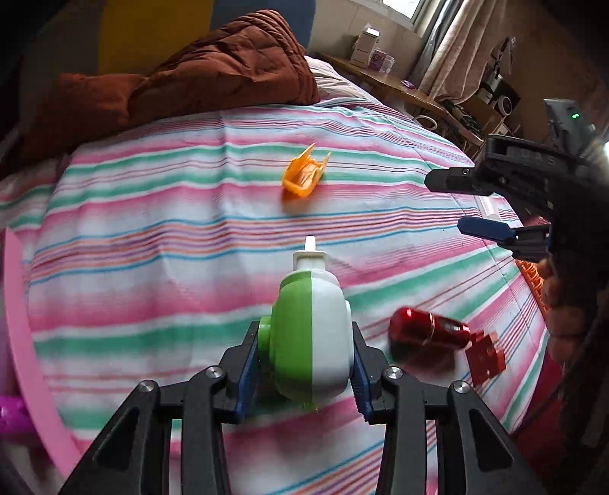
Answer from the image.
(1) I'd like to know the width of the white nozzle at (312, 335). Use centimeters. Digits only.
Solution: 4.3
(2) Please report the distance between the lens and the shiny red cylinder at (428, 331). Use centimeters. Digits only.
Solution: 13.8
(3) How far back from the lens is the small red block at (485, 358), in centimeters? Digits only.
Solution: 13.9
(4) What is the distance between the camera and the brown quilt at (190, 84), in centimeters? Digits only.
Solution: 20.0
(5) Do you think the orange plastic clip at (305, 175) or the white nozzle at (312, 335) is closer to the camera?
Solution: white nozzle
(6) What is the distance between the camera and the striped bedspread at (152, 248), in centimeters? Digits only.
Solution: 13.7
